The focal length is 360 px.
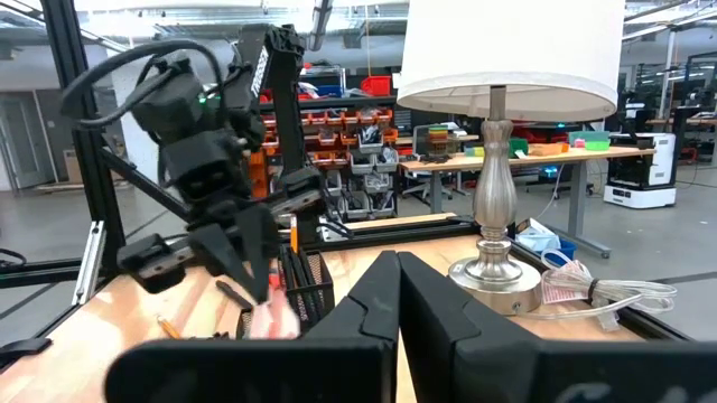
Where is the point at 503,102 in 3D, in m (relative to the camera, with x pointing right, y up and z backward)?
(0.181, 0.128, -0.456)

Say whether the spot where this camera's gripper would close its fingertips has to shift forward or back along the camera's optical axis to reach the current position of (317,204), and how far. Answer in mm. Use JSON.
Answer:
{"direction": "forward", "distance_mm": 265}

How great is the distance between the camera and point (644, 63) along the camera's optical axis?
175.16 inches

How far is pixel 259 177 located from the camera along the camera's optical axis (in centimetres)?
255.7

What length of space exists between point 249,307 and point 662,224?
12.969 ft

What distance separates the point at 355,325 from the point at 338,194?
7.514ft

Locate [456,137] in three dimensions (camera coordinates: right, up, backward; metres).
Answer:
(0.783, 0.543, -2.955)

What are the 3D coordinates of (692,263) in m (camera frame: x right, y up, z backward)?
(2.274, -0.414, -2.443)

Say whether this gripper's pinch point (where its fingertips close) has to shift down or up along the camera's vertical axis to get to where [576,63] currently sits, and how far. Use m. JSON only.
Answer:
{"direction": "up", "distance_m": 0.164}

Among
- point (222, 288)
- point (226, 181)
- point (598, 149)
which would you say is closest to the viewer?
point (226, 181)

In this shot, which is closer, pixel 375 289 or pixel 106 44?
pixel 375 289

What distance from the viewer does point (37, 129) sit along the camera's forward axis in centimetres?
475.9

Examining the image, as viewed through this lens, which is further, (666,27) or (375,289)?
(666,27)

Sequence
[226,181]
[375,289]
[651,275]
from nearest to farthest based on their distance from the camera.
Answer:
1. [375,289]
2. [226,181]
3. [651,275]

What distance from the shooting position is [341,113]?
2.283 metres

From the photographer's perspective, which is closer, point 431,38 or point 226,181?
point 226,181

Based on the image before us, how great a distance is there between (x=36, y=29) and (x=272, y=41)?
566.0 cm

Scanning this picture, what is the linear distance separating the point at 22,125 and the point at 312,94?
474.0 cm

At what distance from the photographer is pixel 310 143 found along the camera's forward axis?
2.271m

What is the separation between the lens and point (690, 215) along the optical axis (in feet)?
11.162

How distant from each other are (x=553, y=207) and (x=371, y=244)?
141.06 inches

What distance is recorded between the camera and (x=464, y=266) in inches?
20.99

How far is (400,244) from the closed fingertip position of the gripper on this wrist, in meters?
0.639

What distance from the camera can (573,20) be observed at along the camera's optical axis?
0.368 metres

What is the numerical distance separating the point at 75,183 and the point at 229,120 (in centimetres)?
608.1

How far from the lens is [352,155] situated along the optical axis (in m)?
2.288

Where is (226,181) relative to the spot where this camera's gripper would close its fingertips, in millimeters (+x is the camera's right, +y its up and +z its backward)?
(-129, 37, -209)
